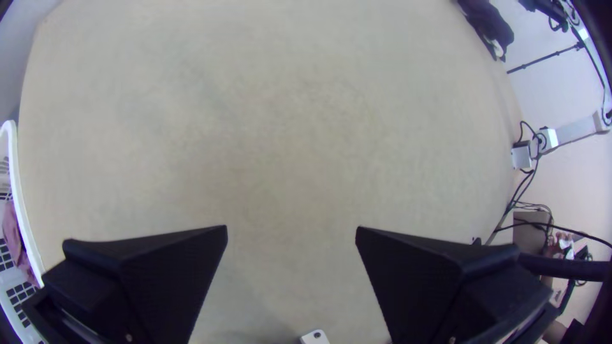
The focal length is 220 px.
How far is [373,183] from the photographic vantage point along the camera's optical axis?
22.1 centimetres

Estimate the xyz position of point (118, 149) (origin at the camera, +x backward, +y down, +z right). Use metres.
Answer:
(-0.162, -0.026, -0.165)

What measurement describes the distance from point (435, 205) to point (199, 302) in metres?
0.28

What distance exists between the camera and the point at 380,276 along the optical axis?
8.1 cm

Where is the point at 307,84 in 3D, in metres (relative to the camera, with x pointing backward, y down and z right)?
(-0.211, -0.094, 0.017)

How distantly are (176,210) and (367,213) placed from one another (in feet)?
0.61

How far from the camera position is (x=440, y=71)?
10.76 inches

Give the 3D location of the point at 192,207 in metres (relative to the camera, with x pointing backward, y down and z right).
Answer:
(-0.177, 0.028, -0.086)

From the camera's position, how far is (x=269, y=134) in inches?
7.80

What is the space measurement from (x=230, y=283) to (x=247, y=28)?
0.860 feet

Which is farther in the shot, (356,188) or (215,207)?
(356,188)

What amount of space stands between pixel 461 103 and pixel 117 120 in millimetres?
486

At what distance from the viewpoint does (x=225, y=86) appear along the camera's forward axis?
0.627 feet

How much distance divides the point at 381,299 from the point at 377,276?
0.036ft

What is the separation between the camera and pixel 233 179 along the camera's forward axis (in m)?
0.19

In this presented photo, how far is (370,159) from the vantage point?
222 millimetres

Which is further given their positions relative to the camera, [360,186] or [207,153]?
[360,186]

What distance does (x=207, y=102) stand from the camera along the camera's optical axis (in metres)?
0.19

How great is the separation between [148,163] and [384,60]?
29.5 centimetres

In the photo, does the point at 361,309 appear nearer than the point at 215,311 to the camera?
No

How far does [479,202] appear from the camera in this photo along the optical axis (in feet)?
0.91
